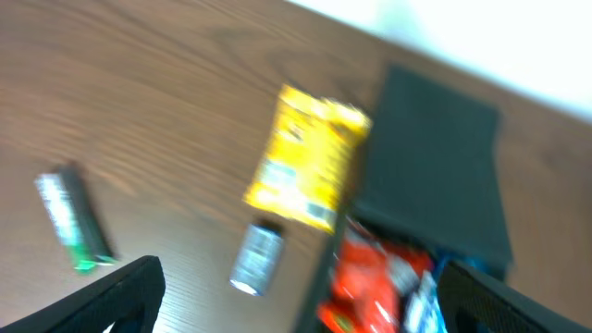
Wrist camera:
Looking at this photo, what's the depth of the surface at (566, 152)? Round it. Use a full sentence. The range from the camera to the surface at (566, 152) is 18 in.
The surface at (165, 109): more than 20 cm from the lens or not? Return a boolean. True
